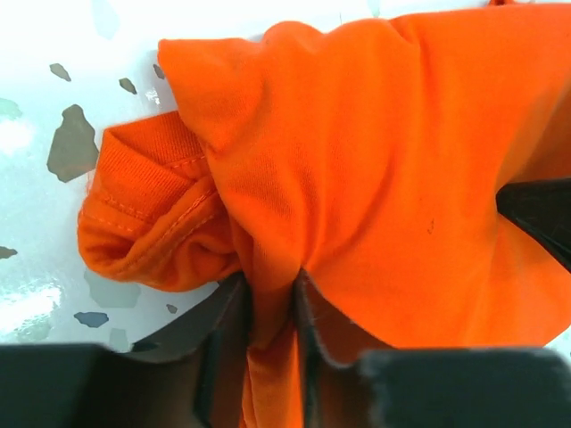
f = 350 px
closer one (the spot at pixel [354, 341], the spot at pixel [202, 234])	spot at pixel [354, 341]
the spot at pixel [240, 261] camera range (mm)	131
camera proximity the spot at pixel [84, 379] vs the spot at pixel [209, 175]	spot at pixel [84, 379]
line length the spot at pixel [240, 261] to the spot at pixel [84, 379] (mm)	98
